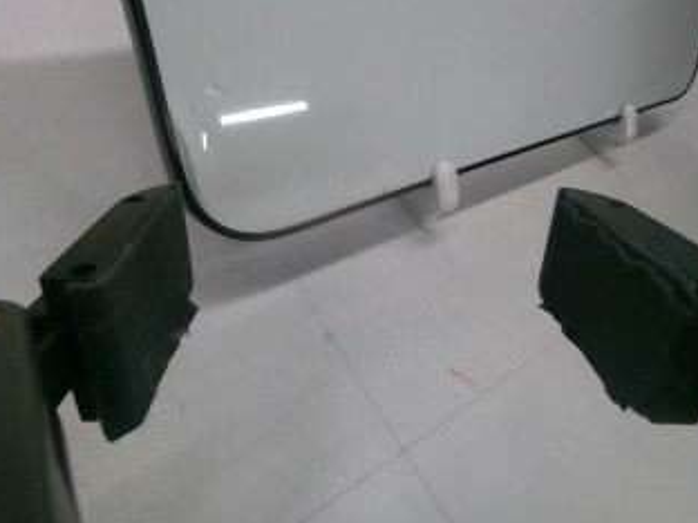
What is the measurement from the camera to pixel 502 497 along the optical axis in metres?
0.175

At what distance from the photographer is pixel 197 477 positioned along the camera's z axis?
0.148 m

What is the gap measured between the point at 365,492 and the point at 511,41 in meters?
0.205

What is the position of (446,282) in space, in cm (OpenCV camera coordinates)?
(4.4, 1.0, 22.4)

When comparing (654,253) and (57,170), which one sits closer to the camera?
(654,253)

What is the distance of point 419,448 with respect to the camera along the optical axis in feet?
0.576

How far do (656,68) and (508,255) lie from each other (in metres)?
0.190

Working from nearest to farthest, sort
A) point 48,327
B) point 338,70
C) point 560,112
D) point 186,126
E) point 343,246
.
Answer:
point 48,327 < point 186,126 < point 338,70 < point 343,246 < point 560,112

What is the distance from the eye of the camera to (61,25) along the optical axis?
0.793ft

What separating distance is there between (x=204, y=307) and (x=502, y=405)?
0.406 feet

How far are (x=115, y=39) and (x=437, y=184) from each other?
18.4cm

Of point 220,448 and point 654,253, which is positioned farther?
point 220,448

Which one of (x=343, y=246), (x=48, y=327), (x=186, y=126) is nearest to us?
(x=48, y=327)

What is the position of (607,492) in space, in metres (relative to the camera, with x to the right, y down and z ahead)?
(0.101, 0.090, 0.190)

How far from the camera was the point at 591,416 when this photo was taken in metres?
0.207

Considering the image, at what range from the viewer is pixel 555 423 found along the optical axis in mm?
200

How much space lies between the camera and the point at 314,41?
0.168m

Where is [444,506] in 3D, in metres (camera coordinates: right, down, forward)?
(0.033, 0.084, 0.167)

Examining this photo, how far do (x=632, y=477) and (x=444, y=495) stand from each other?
86mm

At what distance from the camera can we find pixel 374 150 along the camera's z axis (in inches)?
7.68

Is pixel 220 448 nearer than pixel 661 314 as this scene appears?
No

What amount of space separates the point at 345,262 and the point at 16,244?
0.125m

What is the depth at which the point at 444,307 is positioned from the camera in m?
0.216
